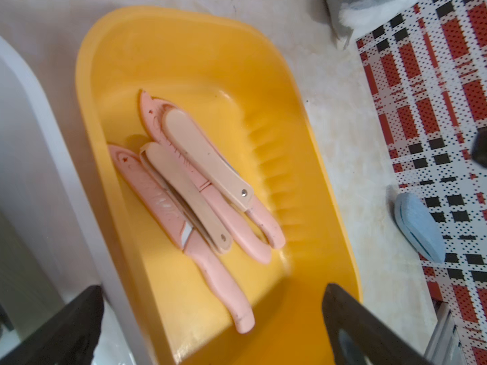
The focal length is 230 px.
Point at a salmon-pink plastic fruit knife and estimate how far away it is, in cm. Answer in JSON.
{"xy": [185, 236], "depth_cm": 17.5}
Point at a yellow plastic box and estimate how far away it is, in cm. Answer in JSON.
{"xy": [202, 62], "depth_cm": 18.5}
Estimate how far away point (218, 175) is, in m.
0.196
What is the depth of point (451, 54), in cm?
42.8
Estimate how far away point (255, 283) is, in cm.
20.6
